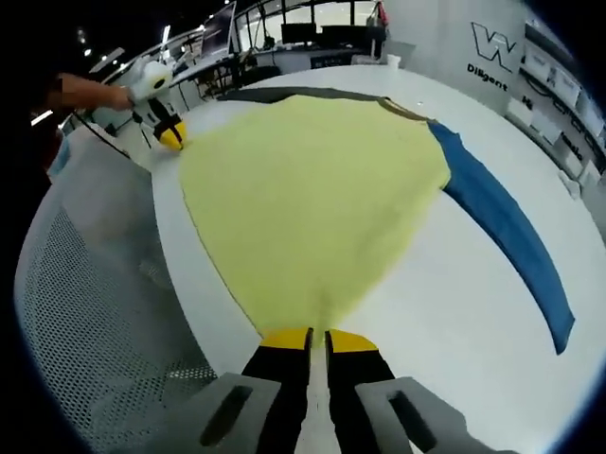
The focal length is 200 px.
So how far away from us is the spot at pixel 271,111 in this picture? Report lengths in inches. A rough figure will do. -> 13 in
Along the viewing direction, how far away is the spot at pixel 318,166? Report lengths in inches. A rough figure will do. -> 9 in
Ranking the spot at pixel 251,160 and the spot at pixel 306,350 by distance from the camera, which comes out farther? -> The spot at pixel 251,160
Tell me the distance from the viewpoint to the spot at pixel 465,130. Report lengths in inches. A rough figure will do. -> 12 in
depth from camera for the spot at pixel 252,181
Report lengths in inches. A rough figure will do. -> 8 in
